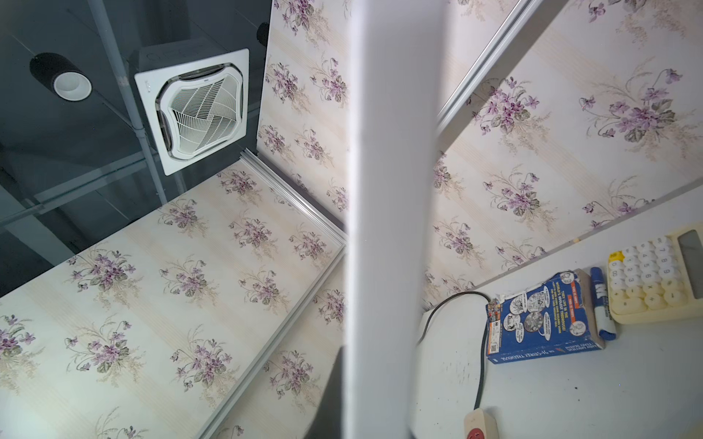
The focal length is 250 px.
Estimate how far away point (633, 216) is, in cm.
46.9
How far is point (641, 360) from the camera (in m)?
0.31
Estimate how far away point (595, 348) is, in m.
0.36
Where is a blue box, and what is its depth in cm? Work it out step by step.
Position in the image: (543, 321)
Endpoints: (487, 324), (592, 308)
Apparent size = sqrt((592 - 487)^2 + (324 - 308)^2) = 106 px
Physical size ≈ 19.3 cm
Distance from the camera = focal length * physical size / apparent size = 250 * 19.3 / 106 = 45.5 cm
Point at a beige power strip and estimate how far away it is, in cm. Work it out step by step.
Position in the image: (479, 423)
Endpoints: (464, 423), (496, 423)
Apparent size = 496 - 464 = 32 px
Physical size ≈ 5.4 cm
Distance from the camera = focal length * physical size / apparent size = 250 * 5.4 / 32 = 42.2 cm
